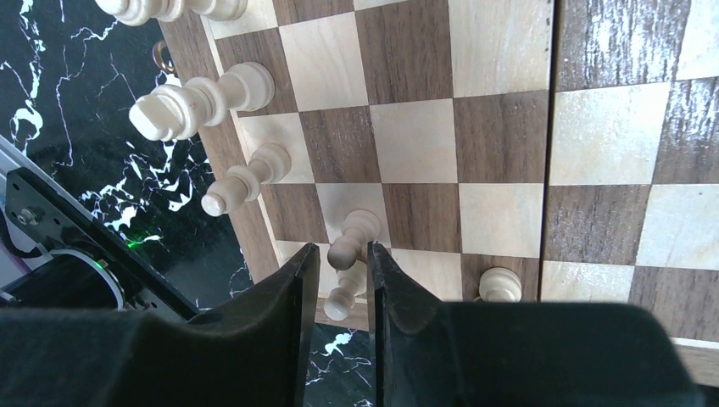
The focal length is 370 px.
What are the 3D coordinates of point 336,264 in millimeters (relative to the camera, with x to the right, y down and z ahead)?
(-9, 22, 140)

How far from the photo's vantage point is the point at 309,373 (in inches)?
10.77

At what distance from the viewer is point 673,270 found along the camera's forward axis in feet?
0.40

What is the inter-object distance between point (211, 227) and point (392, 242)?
13.2 centimetres

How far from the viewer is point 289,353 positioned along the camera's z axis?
3.52 inches

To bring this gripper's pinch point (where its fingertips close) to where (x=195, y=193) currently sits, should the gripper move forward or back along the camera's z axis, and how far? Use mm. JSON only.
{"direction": "forward", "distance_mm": 75}

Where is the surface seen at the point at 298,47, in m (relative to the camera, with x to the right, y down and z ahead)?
(-0.022, -0.057, 0.131)

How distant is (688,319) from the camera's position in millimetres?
127

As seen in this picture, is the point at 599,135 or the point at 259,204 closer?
the point at 599,135

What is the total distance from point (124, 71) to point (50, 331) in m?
0.21

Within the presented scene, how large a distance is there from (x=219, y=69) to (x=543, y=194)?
0.13 meters

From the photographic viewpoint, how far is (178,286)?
0.28 m

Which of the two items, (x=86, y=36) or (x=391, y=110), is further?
(x=86, y=36)

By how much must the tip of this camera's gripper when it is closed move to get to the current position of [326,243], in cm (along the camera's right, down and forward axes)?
(-0.8, -0.1, 2.2)

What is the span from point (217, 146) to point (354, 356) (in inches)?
6.37

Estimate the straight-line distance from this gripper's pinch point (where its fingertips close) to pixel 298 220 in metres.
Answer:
0.03

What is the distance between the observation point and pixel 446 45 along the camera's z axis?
0.371 ft

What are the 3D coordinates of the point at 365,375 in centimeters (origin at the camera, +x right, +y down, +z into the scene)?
(0.4, 11.5, 25.0)

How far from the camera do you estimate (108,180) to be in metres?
0.25

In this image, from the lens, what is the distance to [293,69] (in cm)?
13.5

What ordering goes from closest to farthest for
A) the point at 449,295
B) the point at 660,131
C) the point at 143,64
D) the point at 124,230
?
the point at 660,131, the point at 449,295, the point at 143,64, the point at 124,230

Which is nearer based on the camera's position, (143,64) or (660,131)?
(660,131)

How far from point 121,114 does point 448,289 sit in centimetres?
20.7

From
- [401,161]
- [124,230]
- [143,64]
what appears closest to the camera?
[401,161]

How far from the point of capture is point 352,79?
129mm

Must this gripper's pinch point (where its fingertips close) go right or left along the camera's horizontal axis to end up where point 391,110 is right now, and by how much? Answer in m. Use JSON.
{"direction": "right", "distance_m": 0.019}

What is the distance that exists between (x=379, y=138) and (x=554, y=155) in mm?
59
